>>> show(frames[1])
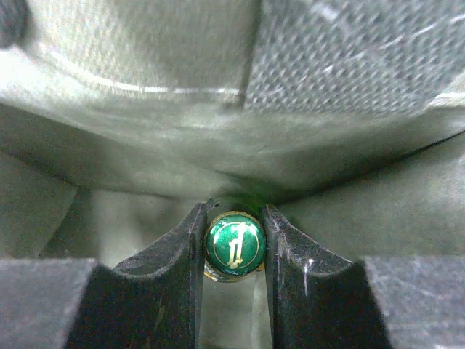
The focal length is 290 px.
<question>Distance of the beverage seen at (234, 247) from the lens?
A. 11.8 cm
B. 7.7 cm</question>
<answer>A</answer>
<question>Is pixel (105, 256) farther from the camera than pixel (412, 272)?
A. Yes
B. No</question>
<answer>A</answer>
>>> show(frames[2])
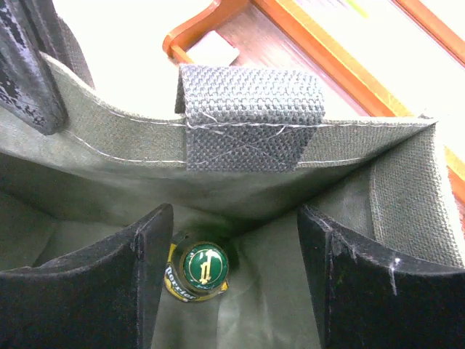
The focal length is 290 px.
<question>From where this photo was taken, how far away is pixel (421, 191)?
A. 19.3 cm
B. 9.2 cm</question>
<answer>B</answer>
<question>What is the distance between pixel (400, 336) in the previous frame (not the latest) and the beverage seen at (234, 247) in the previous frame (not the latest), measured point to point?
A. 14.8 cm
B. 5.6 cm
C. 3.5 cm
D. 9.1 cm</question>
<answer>D</answer>
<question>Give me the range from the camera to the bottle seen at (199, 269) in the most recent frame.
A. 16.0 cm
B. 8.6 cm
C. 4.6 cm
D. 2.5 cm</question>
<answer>A</answer>
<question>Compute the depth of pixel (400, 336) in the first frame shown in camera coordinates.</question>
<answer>3.0 cm</answer>
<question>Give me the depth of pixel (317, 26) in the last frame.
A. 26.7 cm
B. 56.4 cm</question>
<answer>A</answer>
